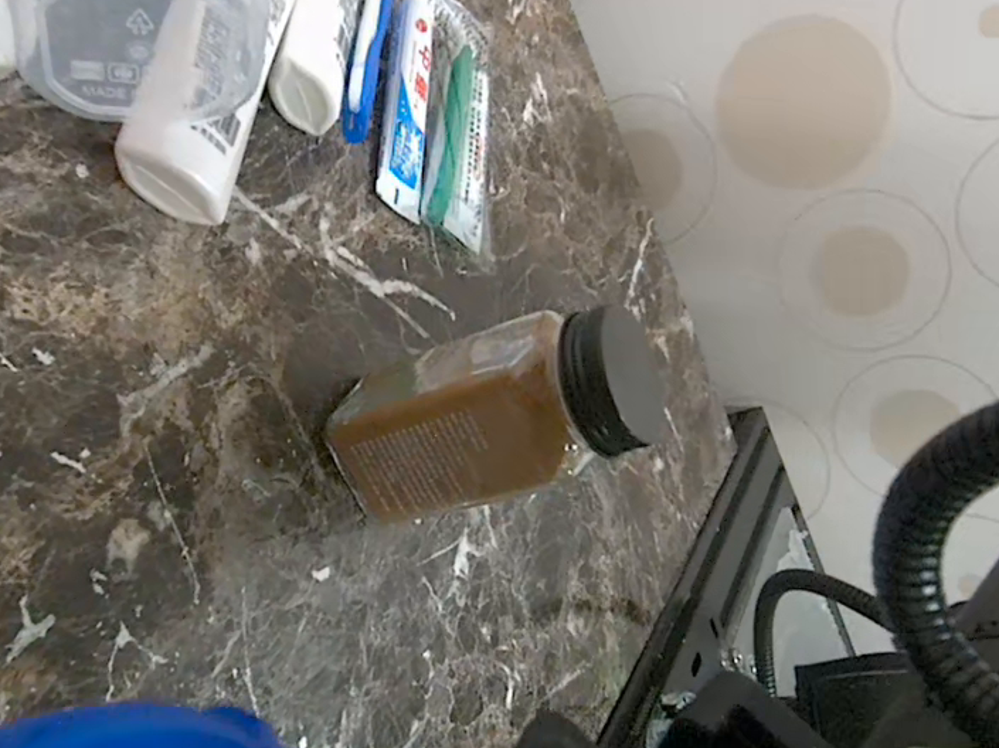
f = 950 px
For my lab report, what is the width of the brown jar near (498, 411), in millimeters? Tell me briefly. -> From the image, the width of the brown jar near (498, 411) is estimated at 49 mm.
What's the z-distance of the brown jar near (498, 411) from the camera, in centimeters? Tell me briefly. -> The range from the camera to the brown jar near (498, 411) is 29.2 cm.
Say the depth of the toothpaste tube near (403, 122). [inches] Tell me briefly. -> From where the picture was taken, the toothpaste tube near (403, 122) is about 15.9 in away.
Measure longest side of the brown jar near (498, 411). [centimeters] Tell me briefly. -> Tip to tip, the brown jar near (498, 411) measures about 11.0 cm.
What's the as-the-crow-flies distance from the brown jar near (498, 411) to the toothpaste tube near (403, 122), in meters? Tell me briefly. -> The brown jar near (498, 411) and the toothpaste tube near (403, 122) are 0.156 m apart.
